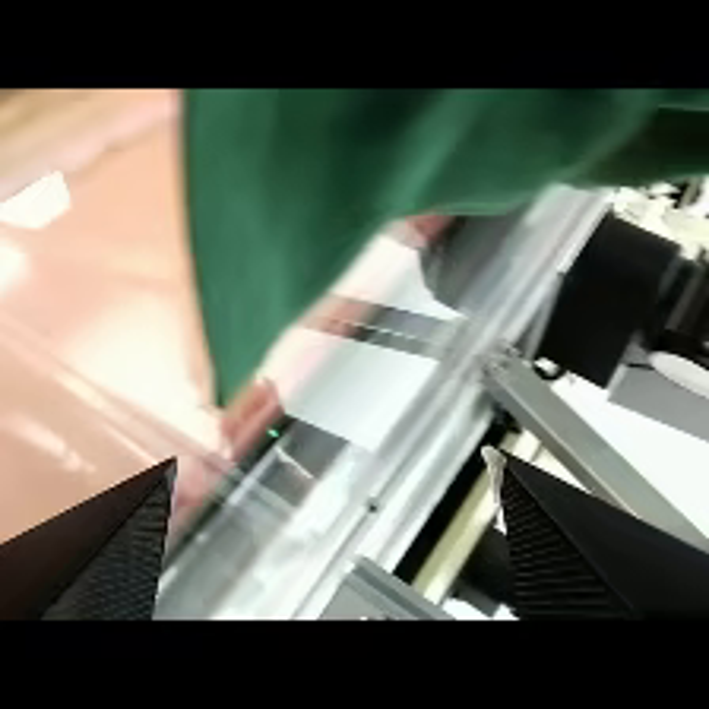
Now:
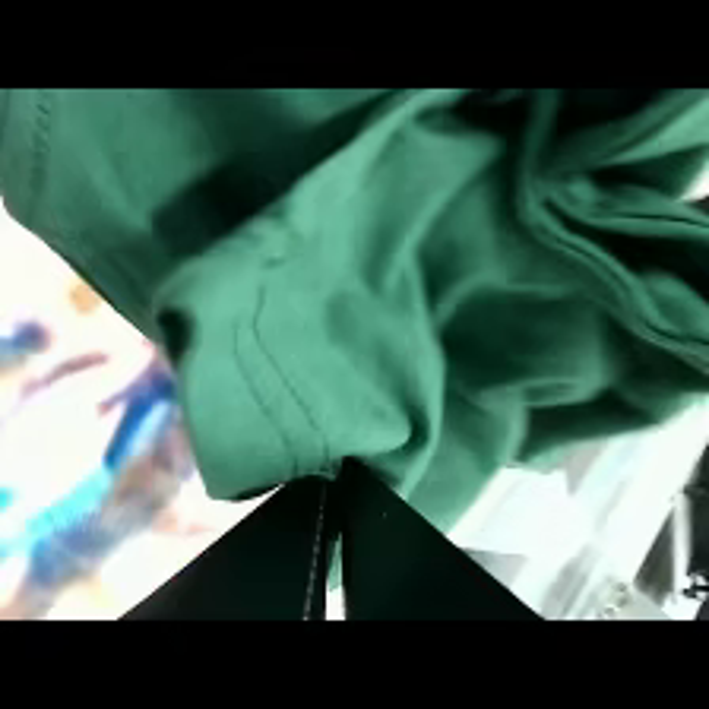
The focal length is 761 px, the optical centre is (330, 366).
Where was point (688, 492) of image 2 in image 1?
[563, 278]
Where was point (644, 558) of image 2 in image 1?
[516, 331]
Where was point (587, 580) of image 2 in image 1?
[476, 339]
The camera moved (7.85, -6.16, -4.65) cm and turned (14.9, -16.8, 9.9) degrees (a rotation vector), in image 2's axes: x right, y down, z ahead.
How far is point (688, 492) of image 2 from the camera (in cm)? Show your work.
Match in image 1: (563, 278)
Lens distortion: small
Corrected for the turn = (563, 278) rotated by (-14.9, 16.8, -9.9) degrees = (834, 413)
Shift in x = 834 − 688 = 146 px
Pixels from centre = 834 − 330 = 504 px
Depth = (focal length × move right − pixels from centre × move ahead) ÷ shift = (761 × 7.85 − 504 × (-4.65)) ÷ 146 = (5973.85 − (-2343.6)) ÷ 146 = 8317.45 ÷ 146 = 57.0 cm
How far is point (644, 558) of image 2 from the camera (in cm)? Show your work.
Match in image 1: (516, 331)
Lens distortion: small
Corrected for the turn = (516, 331) rotated by (-14.9, 16.8, -9.9) degrees = (793, 482)
Shift in x = 793 − 644 = 149 px
Pixels from centre = 793 − 330 = 463 px
Depth = (focal length × move right − pixels from centre × move ahead) ÷ shift = (761 × 7.85 − 463 × (-4.65)) ÷ 149 = (5973.85 − (-2152.95)) ÷ 149 = 8126.8 ÷ 149 = 54.5 cm
